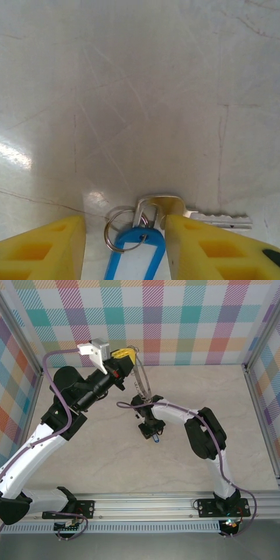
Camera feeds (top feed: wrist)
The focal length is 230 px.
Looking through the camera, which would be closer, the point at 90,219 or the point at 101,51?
the point at 101,51

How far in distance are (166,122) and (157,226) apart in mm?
45

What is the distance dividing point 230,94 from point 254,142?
2.2cm

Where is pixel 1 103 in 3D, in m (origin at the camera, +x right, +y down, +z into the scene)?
(-0.045, -0.012, 0.070)

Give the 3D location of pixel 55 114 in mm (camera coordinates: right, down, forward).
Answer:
(-28, -8, 74)

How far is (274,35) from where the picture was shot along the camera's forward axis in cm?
7.5

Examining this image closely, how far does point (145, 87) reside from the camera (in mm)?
75

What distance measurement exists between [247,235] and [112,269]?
0.206 ft

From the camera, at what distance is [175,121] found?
0.08 meters

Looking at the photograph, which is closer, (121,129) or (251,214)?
(121,129)

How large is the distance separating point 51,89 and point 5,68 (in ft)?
0.05

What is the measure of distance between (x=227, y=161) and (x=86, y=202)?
2.24 inches

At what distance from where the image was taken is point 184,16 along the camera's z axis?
0.226 feet

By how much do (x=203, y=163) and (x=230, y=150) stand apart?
0.035 ft

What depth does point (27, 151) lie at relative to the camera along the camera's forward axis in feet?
0.25

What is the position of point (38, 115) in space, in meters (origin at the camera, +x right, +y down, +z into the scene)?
(-0.033, -0.008, 0.073)

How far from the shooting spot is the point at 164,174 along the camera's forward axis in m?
0.09

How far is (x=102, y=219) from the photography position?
0.09m

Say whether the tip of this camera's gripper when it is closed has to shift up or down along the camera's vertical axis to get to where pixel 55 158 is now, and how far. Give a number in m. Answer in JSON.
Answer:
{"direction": "up", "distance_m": 0.029}

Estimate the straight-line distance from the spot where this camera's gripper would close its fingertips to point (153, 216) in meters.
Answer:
0.01

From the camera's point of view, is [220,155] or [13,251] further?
[220,155]

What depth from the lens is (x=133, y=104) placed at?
0.251ft

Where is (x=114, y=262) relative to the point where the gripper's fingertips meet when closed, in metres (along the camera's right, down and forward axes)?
(-0.005, 0.020, 0.009)

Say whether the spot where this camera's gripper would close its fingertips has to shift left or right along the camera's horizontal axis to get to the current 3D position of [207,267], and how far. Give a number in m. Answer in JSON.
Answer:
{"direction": "right", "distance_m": 0.023}

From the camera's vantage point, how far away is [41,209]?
0.09 metres
